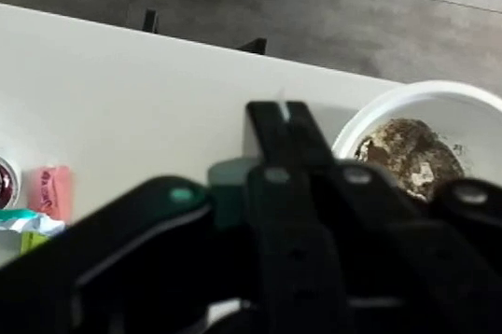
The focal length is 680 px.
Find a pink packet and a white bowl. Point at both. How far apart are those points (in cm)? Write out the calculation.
Pink packet: pixel (51, 184), depth ≈ 51.0 cm
White bowl: pixel (469, 117), depth ≈ 48.0 cm
Offset across the image ≈ 30.2 cm
Depth offset = 51.0 - 48.0 = 3.0 cm
Distance = √(offset across the image² + depth offset²) = √(30.2² + 3.0²) = 30.3 cm
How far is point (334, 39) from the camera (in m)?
1.376
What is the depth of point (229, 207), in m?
0.126
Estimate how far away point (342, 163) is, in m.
0.132
